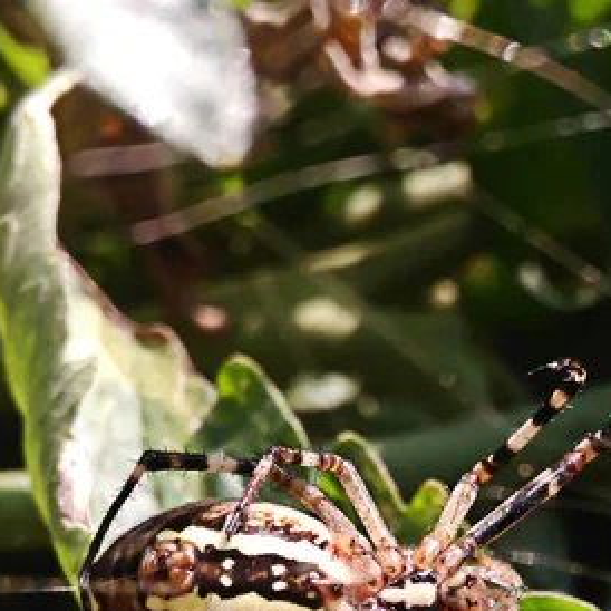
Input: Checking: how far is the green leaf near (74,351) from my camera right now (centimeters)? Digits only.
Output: 9.6
